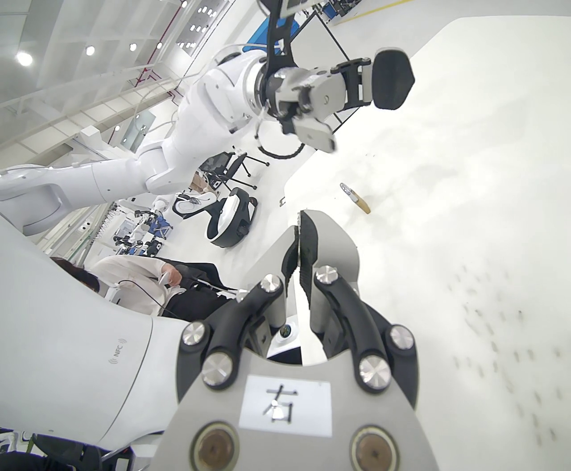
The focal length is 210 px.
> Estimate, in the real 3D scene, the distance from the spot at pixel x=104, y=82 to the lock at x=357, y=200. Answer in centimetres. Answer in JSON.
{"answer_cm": 612.2}
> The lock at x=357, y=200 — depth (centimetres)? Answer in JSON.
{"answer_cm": 34.9}
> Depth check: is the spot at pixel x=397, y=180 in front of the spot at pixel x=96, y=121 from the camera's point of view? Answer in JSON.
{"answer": true}
